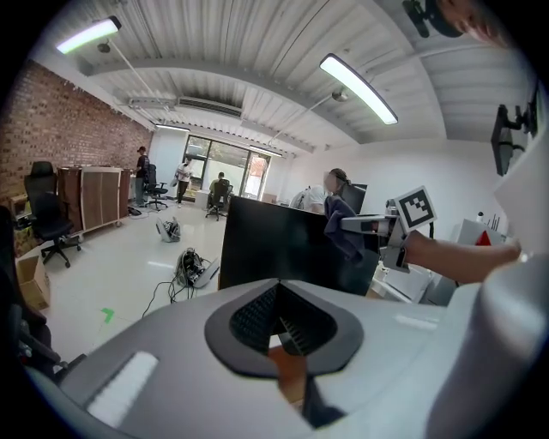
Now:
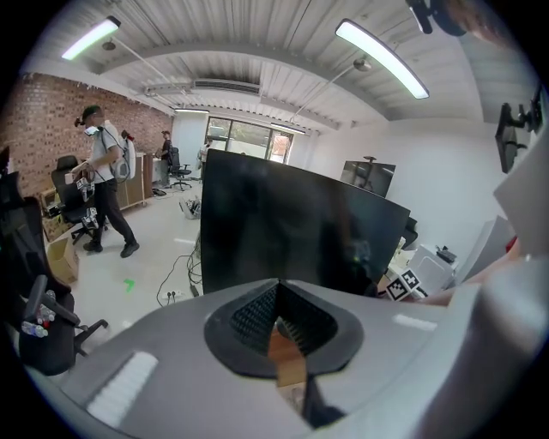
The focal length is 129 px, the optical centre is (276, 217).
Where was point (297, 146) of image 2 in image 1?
[273, 167]
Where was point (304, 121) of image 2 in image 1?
[281, 144]
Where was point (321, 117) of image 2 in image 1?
[297, 141]
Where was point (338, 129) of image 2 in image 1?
[312, 152]
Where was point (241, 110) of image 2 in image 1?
[221, 131]
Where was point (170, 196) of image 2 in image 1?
[145, 216]
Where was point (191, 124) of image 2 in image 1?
[170, 142]
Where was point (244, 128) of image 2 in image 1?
[223, 148]
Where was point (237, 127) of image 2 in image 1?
[215, 147]
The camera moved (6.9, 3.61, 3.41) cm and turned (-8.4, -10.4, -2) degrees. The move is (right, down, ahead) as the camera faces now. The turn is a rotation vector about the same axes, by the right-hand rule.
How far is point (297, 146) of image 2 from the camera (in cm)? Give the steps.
In image 1: (273, 167)
Lens distortion: too large to triangulate
Depth by eye: about 469.7 cm
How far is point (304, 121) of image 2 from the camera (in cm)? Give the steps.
In image 1: (281, 144)
Lens distortion: too large to triangulate
Depth by eye: about 367.8 cm
